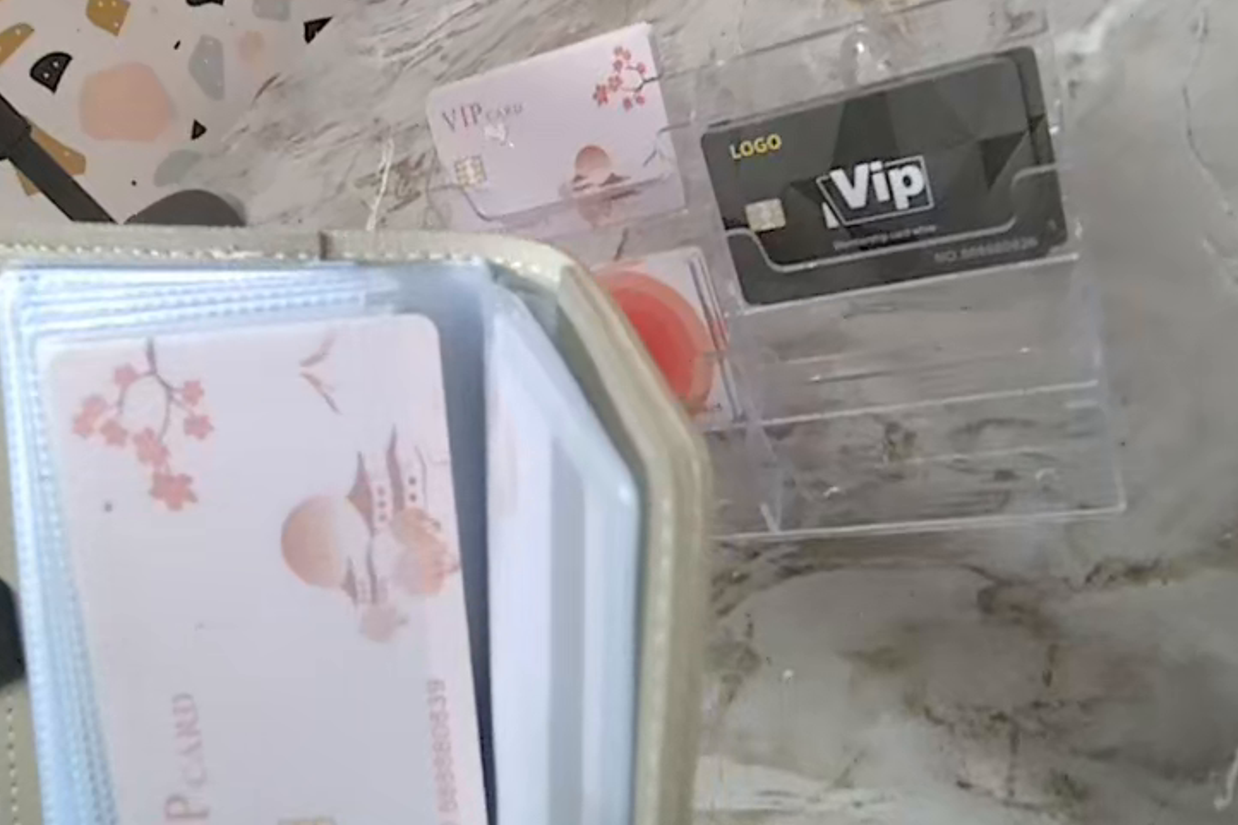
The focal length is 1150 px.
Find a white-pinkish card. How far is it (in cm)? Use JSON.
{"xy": [266, 560], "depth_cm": 16.3}
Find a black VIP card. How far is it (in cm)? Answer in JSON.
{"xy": [895, 180], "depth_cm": 33.0}
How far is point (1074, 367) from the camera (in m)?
0.348
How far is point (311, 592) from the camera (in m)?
0.164
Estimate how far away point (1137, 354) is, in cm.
34.3
